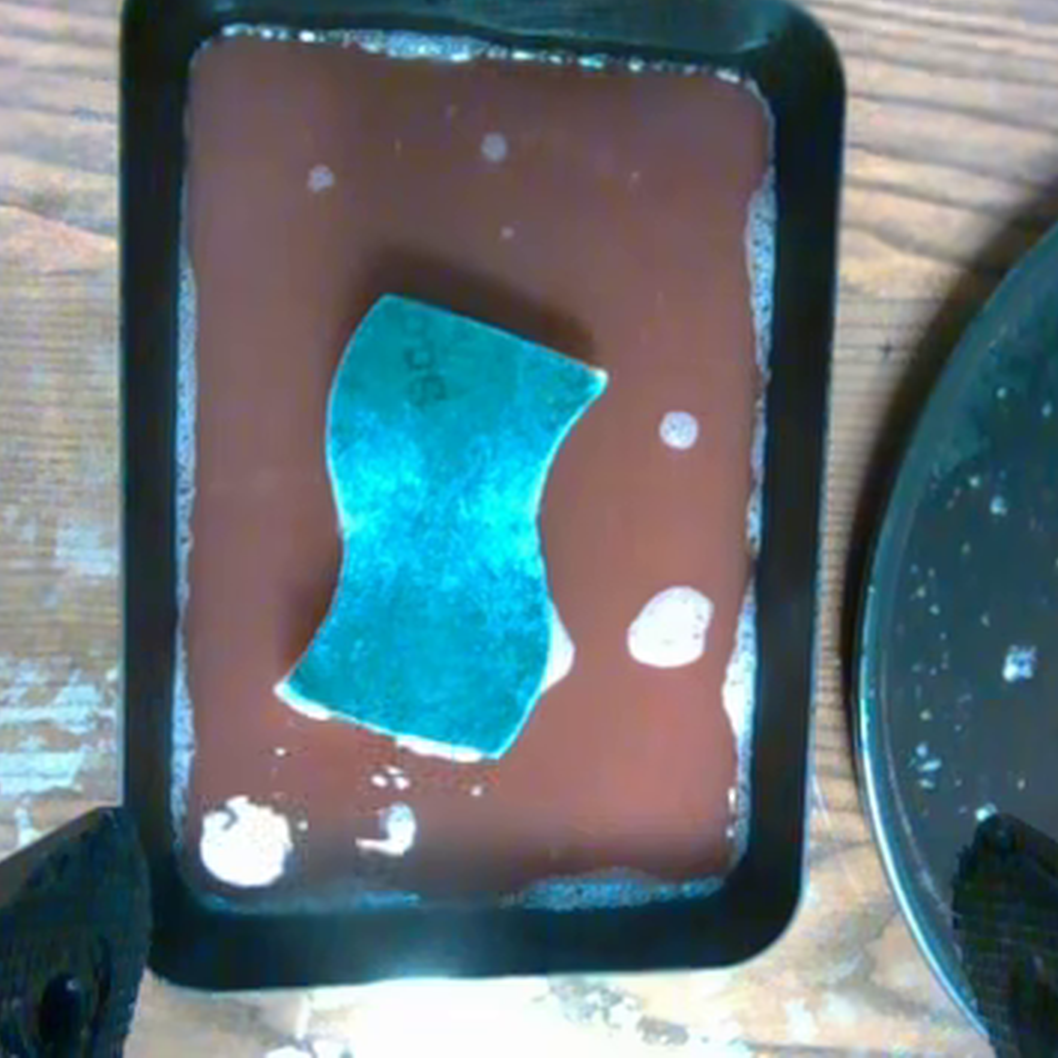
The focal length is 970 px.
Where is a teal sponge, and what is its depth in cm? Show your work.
Position in the image: (443, 521)
Opposite edges: (397, 742), (480, 323)
Size in pixels = √((480 − 397)² + (742 − 323)²) = 427 px
Real size ≈ 11.6 cm
Distance from the camera = focal length × real size / size in pixels = 970 × 11.6 / 427 = 26.4 cm
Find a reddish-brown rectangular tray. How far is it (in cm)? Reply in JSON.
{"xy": [156, 431], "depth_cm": 27.0}
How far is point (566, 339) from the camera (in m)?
0.291
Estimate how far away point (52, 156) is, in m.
0.269
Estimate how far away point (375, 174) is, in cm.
27.9
